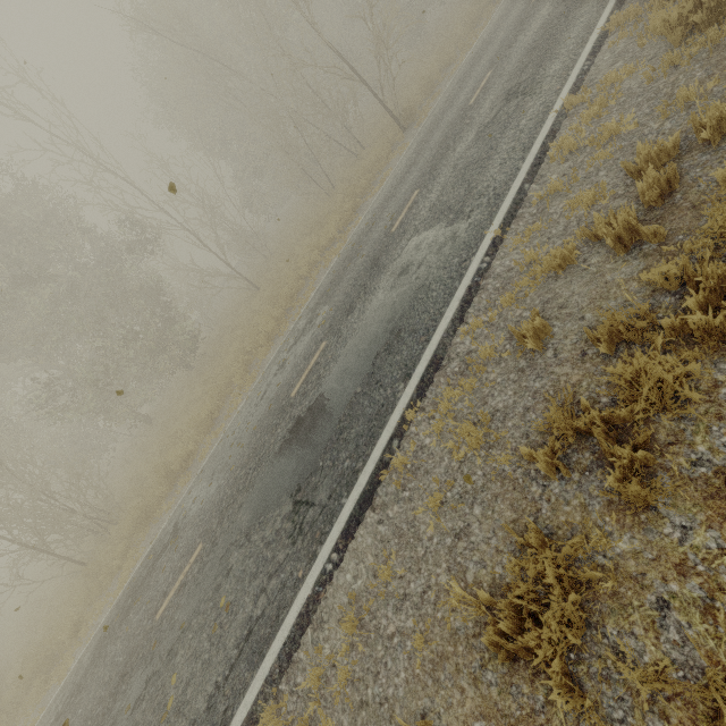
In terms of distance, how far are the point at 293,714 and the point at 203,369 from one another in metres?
18.6

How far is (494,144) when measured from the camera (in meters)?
7.95

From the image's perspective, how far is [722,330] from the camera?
290 cm

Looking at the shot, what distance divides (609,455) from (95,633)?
12.7 meters

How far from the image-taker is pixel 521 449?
351 cm

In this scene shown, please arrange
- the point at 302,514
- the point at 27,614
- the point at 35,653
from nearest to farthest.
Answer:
the point at 302,514
the point at 35,653
the point at 27,614

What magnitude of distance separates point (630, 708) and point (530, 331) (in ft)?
10.4

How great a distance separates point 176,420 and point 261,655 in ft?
50.6

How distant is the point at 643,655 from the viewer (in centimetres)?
234

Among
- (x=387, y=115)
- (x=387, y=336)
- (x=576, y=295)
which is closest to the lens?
(x=576, y=295)

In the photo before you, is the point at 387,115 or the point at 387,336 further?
the point at 387,115

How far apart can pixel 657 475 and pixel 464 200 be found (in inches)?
248

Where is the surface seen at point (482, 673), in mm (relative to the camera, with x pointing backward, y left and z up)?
(-2904, -958, -2482)

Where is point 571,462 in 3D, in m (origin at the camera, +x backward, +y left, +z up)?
(-3.30, -1.90, -0.90)

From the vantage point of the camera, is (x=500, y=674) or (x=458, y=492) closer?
(x=500, y=674)

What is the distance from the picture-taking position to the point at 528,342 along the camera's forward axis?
13.5ft

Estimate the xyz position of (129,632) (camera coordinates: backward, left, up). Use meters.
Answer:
(-7.62, 4.90, -5.66)

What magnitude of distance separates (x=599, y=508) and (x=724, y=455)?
0.91 metres

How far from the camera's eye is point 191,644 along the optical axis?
571 cm

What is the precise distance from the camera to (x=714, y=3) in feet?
16.6

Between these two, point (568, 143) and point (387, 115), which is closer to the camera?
point (568, 143)

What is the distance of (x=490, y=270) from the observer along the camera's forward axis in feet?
18.9

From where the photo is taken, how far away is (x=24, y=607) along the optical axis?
19.4 m
